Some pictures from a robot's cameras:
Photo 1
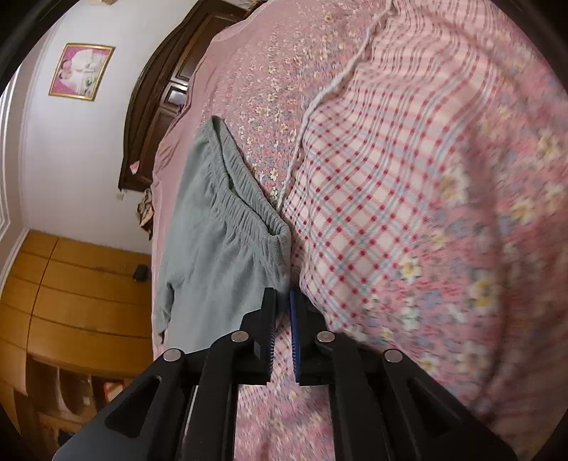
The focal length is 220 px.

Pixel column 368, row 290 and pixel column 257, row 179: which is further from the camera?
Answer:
Pixel column 257, row 179
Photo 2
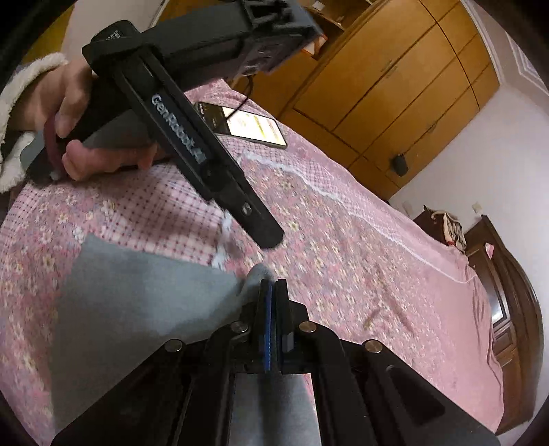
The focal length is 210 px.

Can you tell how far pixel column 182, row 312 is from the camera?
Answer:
About 120mm
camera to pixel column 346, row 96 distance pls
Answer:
About 1272mm
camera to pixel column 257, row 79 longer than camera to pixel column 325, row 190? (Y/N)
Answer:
Y
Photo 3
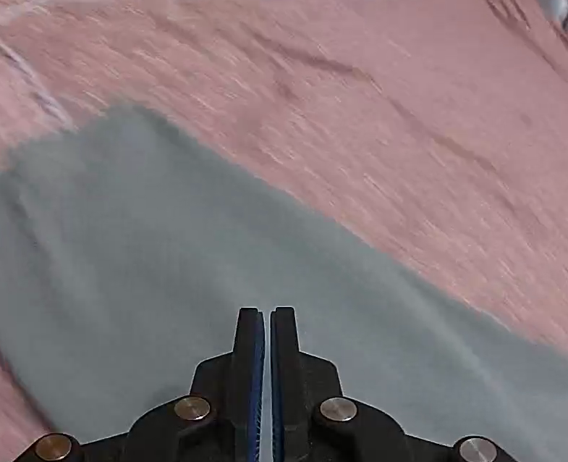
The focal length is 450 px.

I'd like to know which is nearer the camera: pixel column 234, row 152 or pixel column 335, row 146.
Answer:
Pixel column 234, row 152
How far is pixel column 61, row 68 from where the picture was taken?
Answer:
About 307mm
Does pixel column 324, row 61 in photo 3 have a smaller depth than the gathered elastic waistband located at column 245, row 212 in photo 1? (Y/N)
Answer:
N
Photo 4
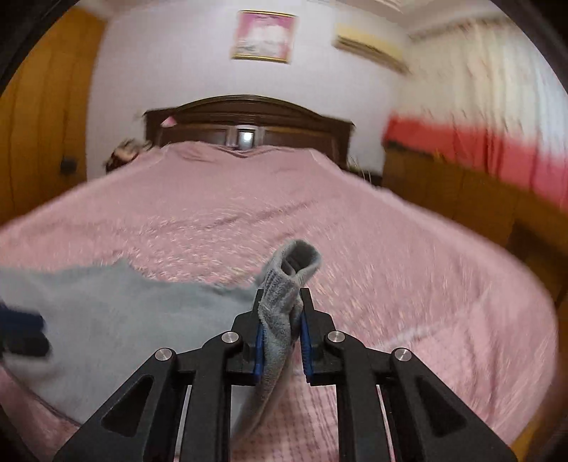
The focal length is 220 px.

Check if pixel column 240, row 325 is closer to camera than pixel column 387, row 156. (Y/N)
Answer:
Y
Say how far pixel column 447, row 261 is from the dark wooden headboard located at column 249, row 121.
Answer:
About 2006mm
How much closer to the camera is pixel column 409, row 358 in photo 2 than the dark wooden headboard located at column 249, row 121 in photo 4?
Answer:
1629mm
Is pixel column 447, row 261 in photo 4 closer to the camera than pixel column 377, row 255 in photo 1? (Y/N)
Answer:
N
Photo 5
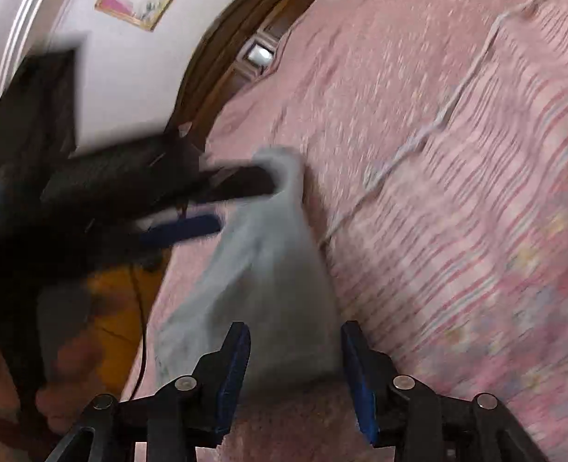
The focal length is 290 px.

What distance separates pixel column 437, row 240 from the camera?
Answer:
About 121mm
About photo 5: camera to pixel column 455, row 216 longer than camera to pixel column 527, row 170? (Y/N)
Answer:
Y
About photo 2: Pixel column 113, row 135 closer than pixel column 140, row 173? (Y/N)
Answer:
Y
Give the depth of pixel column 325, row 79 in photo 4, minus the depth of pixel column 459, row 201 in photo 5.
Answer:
1656mm
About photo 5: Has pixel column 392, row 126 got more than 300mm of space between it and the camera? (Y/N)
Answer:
N
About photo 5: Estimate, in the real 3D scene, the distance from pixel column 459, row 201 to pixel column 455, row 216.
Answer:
About 8mm
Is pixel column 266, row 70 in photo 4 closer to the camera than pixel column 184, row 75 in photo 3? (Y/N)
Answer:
N
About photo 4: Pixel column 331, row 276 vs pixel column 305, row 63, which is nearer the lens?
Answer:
Pixel column 331, row 276
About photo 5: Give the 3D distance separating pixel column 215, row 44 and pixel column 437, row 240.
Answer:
About 2126mm
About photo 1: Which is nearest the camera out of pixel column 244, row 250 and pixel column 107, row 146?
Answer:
Pixel column 244, row 250
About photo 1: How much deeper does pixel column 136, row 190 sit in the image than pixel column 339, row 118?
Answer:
About 1747mm
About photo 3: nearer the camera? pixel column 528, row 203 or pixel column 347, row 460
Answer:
Pixel column 347, row 460
